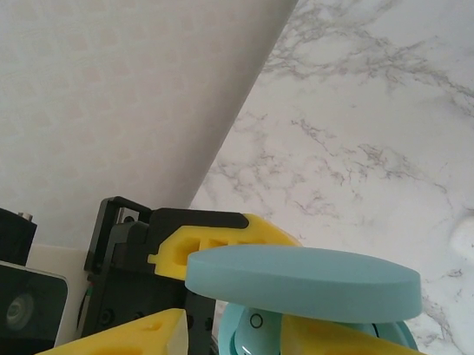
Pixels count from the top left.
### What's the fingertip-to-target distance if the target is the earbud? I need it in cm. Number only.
1.6

